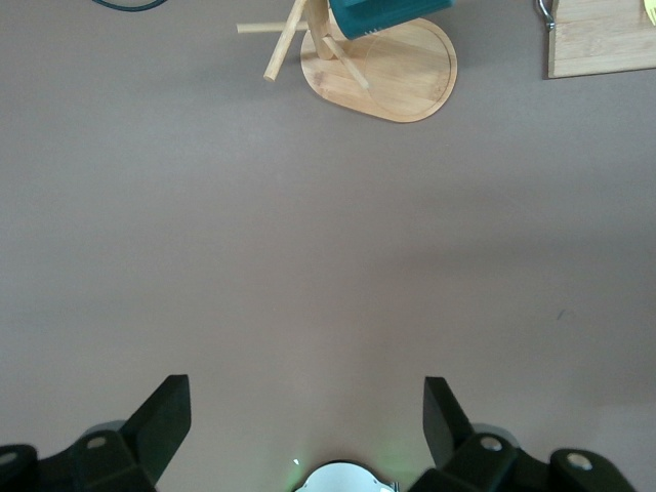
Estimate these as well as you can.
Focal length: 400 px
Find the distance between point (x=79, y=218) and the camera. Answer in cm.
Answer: Approximately 62.7 cm.
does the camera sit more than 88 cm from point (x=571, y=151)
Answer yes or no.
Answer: no
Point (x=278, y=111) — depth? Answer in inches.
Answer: The camera is 22.8 in from point (x=278, y=111).
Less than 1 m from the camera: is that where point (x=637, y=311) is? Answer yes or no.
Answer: yes
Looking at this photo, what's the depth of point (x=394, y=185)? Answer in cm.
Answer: Its depth is about 59.8 cm.
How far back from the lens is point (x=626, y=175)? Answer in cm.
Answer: Depth: 58.2 cm.
